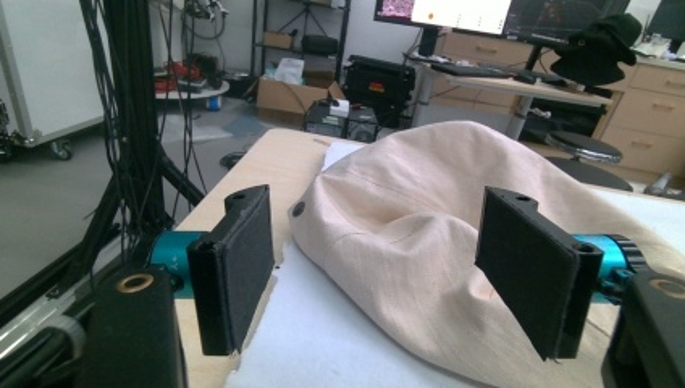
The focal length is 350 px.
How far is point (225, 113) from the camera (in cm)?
265.7
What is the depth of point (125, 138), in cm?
95.0
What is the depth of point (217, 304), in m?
0.074
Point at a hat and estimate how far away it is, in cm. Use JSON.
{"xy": [598, 49], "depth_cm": 145.8}
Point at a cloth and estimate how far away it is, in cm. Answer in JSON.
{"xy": [386, 212], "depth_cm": 26.1}
